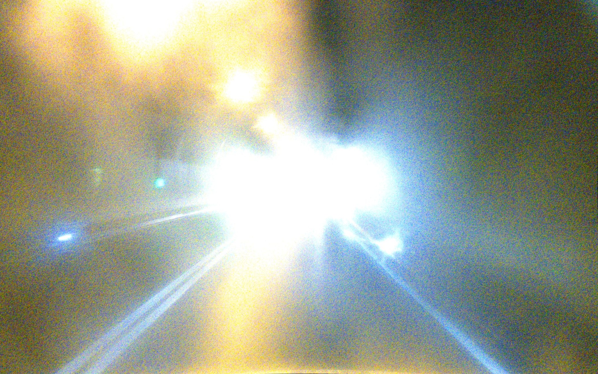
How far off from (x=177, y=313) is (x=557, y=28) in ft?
19.6

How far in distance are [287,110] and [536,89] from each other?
18789 mm

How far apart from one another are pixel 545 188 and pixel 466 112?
12.0ft

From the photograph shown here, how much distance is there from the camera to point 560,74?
662 centimetres

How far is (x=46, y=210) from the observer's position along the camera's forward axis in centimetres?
1391

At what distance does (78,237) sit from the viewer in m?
12.8

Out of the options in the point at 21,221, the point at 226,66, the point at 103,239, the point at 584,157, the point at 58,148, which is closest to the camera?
the point at 584,157

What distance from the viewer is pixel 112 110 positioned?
17697 mm

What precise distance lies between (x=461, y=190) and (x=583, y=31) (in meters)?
5.14

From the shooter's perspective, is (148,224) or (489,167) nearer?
(489,167)

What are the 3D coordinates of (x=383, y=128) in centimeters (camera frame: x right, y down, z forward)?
(322, -214, 2029)

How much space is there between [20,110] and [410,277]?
33.8ft

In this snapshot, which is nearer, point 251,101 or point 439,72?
point 439,72

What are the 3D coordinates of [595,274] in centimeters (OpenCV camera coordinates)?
(330, 97, 569)

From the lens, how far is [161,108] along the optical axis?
72.7 feet

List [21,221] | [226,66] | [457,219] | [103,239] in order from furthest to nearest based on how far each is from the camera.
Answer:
[226,66] > [103,239] > [21,221] > [457,219]

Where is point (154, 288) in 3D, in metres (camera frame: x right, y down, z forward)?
(-2.00, 1.33, 6.69)

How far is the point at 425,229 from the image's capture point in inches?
539

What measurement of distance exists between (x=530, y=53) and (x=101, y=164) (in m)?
14.8

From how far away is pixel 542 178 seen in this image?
7.36 m

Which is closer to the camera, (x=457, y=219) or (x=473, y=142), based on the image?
(x=473, y=142)

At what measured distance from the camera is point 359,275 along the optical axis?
8.46m

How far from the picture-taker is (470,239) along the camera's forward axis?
9834 millimetres
